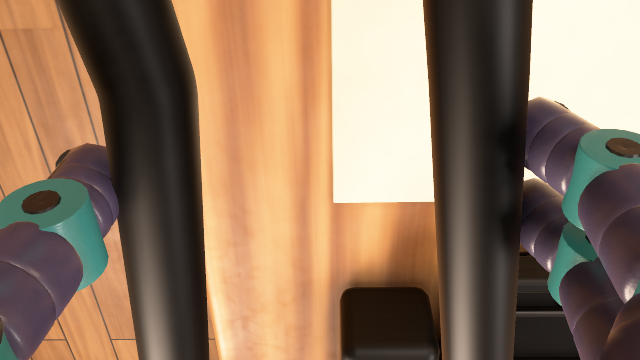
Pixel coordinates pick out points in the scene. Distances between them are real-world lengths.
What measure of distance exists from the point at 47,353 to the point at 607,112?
1851 millimetres

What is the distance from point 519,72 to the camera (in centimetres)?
9.4

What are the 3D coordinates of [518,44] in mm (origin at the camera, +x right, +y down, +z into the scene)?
(32, -22, 91)

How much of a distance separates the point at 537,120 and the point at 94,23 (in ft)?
0.255

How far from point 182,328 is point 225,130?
1.143ft

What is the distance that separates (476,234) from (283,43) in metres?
0.336

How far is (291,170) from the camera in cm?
48.8

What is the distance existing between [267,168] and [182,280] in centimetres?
36.8

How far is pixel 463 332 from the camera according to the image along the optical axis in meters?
0.129

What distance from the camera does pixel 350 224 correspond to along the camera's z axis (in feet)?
1.714

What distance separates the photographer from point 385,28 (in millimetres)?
410

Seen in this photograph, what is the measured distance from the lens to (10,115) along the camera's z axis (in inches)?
51.39

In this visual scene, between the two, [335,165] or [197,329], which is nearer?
[197,329]

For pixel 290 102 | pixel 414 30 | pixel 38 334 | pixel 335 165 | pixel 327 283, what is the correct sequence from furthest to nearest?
1. pixel 327 283
2. pixel 335 165
3. pixel 290 102
4. pixel 414 30
5. pixel 38 334

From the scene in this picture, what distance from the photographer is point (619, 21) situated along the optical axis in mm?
405

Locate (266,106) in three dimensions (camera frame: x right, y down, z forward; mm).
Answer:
(-43, -59, 453)

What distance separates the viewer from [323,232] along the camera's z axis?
1.734 ft

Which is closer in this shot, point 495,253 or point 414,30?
point 495,253

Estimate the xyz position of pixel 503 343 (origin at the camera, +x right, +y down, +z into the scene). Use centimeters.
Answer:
(4.3, 3.8, 13.1)

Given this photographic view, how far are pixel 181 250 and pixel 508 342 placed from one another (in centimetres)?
7.8

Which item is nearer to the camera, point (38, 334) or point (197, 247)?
point (38, 334)

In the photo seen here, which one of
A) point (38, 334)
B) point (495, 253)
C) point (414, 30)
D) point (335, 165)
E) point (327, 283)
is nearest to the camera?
point (38, 334)

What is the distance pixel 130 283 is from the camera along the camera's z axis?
123mm
